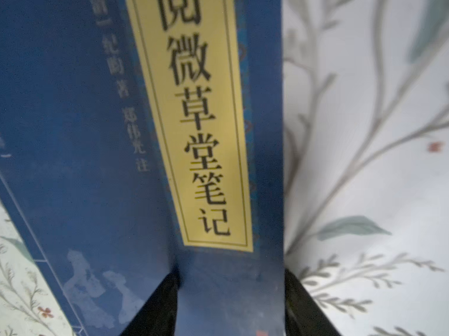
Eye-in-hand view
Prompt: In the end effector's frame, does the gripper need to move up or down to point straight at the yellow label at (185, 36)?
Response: up

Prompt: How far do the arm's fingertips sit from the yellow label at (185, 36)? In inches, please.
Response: 3.8 in

